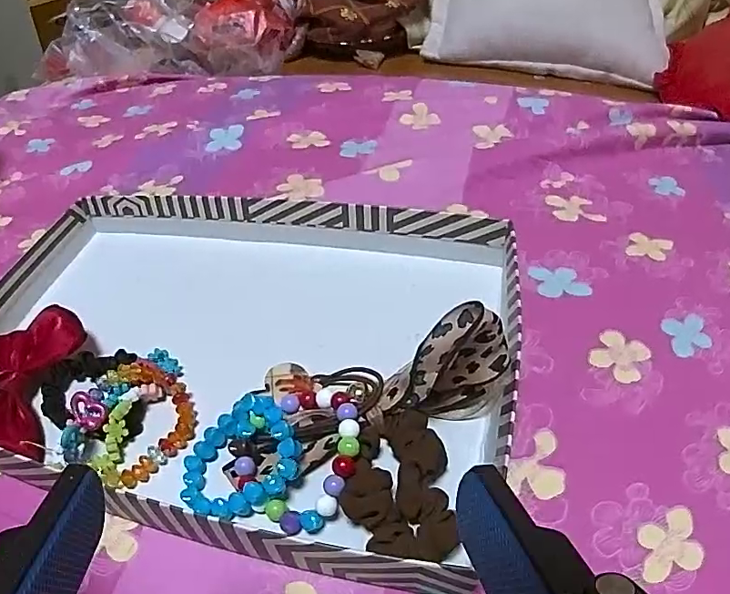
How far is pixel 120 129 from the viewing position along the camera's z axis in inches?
24.15

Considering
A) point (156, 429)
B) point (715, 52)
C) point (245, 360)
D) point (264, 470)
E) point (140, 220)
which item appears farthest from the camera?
point (715, 52)

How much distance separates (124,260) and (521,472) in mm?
310

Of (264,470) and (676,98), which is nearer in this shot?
(264,470)

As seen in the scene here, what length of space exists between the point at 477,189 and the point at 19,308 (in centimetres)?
35.8

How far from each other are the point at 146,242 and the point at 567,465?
0.329 meters

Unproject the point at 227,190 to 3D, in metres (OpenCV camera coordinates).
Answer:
(-0.117, -0.093, 0.470)

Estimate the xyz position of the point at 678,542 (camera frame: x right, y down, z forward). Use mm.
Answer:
(152, 109, 215)

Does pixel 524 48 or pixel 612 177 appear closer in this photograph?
pixel 612 177

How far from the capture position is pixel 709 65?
2.159 feet

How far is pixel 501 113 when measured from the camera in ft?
1.822

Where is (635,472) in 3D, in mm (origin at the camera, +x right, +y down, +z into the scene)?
(138, 83, 247)

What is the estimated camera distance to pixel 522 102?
578mm

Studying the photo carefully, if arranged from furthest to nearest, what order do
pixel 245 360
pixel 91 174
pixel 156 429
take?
pixel 91 174, pixel 245 360, pixel 156 429

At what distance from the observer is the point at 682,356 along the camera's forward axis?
0.994 feet

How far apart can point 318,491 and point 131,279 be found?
21.6 cm

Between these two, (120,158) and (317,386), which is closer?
(317,386)

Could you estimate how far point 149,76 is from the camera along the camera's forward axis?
75.3 cm

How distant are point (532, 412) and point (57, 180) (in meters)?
0.504

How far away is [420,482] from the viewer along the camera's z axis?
0.741 ft

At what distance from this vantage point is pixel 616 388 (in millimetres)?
289

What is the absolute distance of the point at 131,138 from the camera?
23.20 inches

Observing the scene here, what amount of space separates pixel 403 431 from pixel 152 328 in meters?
0.176
